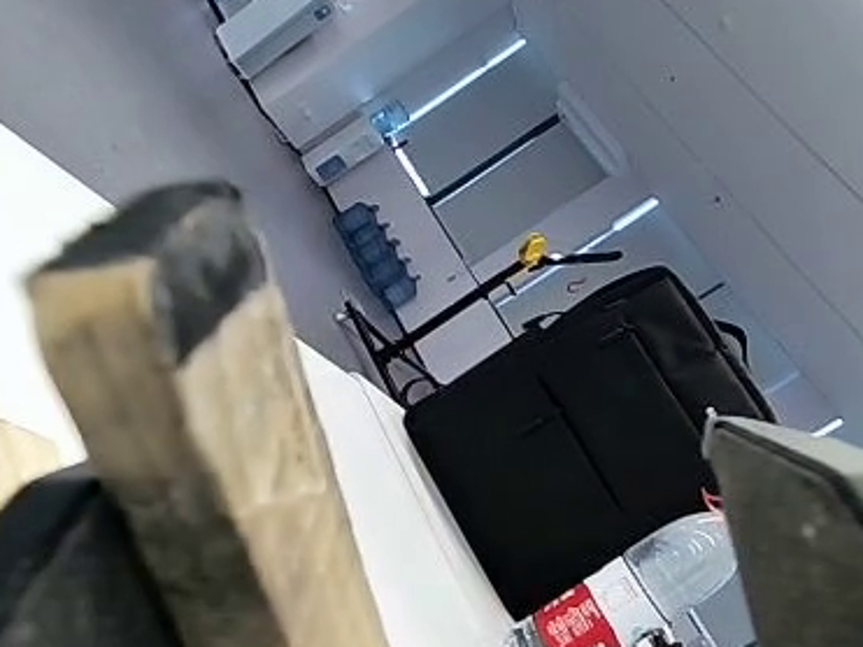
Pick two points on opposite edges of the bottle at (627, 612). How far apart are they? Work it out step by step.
Real span ≈ 7.7 cm
Opposite edges: (600, 570), (643, 636)
Apparent span = √((643 - 600)² + (636 - 570)²) = 79 px
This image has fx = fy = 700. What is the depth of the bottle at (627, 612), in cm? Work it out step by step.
Depth = focal length · real span / apparent span = 700 · 7.7 / 79 = 68.2 cm
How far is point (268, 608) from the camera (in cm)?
7.1
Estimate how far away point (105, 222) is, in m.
0.060
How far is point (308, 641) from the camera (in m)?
0.077
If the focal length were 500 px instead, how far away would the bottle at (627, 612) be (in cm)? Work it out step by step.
Depth = focal length · real span / apparent span = 500 · 7.7 / 79 = 48.7 cm
